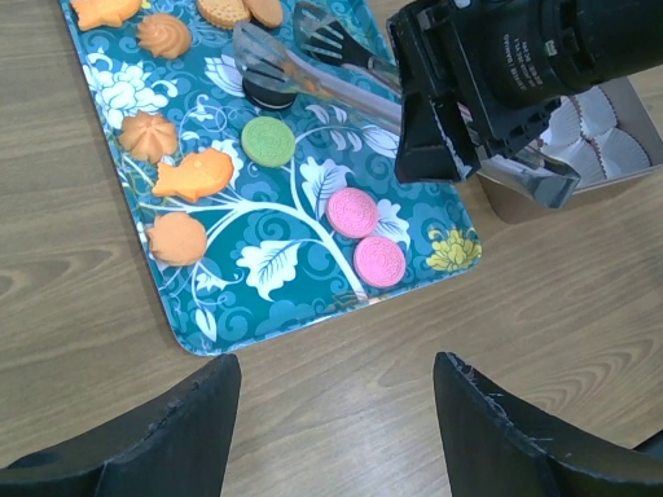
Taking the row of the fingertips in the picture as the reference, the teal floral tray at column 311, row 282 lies above it.
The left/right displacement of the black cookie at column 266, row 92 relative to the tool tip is 5.8 cm to the left.
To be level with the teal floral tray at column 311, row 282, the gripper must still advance 17.8 cm.
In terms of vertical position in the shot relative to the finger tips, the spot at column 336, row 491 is further down.
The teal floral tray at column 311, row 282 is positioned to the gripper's left.
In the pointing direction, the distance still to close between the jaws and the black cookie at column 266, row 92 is 31.4 cm.
